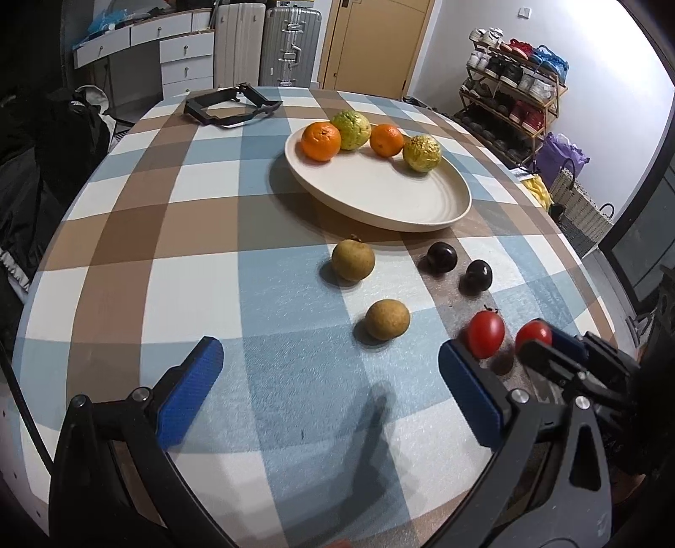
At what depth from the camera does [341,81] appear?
2.275 m

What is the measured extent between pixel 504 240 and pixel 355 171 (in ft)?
0.716

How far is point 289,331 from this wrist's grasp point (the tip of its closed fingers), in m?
0.051

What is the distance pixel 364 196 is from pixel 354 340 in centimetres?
16.3

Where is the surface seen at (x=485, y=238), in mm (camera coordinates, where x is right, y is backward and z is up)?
(192, -282, 32)

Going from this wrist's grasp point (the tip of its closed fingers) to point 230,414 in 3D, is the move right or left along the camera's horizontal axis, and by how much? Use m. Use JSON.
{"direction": "left", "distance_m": 0.060}

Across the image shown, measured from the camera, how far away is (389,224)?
0.719 ft

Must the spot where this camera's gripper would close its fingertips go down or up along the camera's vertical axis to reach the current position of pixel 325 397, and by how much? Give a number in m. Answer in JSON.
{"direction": "down", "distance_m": 0.048}

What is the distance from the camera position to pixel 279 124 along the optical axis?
1.237ft

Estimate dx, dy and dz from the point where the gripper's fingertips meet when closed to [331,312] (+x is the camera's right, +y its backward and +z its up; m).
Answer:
(0.001, -0.056, 0.000)

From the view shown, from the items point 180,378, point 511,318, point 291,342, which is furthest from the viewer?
point 511,318

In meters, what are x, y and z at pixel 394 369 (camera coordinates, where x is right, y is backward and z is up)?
(0.044, -0.166, -0.073)

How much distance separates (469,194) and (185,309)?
1.038ft

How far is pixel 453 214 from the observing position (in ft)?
0.894

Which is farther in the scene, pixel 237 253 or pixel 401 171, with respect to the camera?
pixel 401 171

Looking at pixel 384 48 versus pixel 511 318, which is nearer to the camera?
pixel 511 318

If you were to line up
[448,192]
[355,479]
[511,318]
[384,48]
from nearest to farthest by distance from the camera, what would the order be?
1. [355,479]
2. [511,318]
3. [448,192]
4. [384,48]

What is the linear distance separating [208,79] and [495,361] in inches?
85.28

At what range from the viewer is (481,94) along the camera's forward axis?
1.432 meters

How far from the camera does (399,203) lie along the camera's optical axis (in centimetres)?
27.9

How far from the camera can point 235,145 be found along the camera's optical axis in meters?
0.314

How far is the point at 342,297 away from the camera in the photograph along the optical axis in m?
0.196

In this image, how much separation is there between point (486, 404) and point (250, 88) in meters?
0.553

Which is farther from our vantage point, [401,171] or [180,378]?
[401,171]

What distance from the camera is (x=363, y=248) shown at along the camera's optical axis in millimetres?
190

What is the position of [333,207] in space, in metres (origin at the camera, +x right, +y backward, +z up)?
(0.003, -0.229, 0.051)

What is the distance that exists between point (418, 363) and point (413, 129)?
1.603 ft
